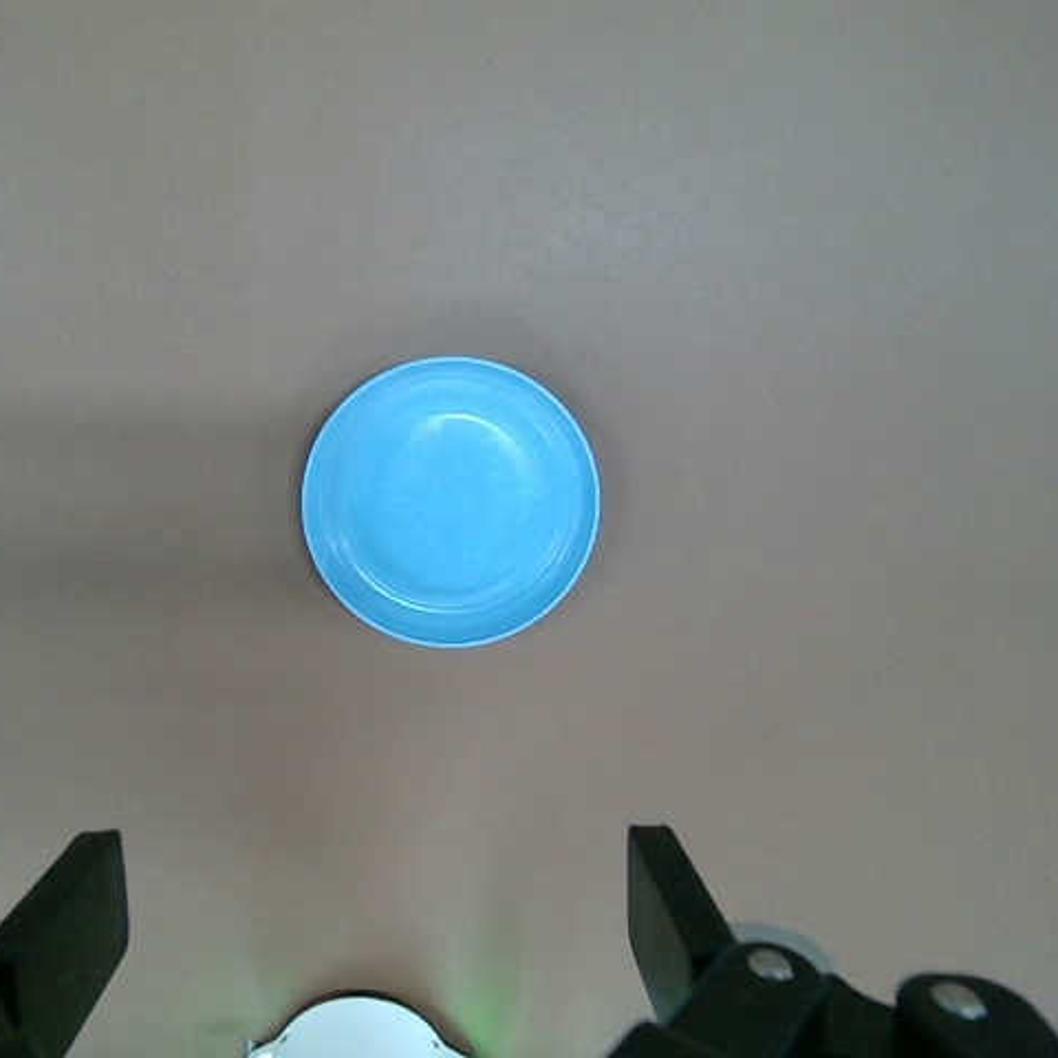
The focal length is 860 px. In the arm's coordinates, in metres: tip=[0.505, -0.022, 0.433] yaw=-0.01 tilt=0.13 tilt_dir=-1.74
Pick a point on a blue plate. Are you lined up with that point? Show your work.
Blue plate: at (450, 501)
Where the gripper would land: (421, 470)
Error right in the image ≈ 0.019 m
Error up in the image ≈ -0.022 m
Image right, in the arm's axes = (cos(yaw), sin(yaw)) = (cos(-0.01), sin(-0.01)) = (1.000, -0.010)
Image up, in the arm's axes = (-sin(yaw), cos(yaw)) = (0.010, 1.000)
Move = error right * image right + error up * image up = 0.019 * (1.000, -0.010) + (-0.022) * (0.010, 1.000) = (0.019, -0.022) m
New position = tip + move = (0.505, -0.022) + (0.019, -0.022) = (0.524, -0.044) m
Distance to move = sqrt(0.019^2 + (-0.022)^2) = 0.029 m
Lined up (within 0.02 m)? 0.029 >= 0.02, so no
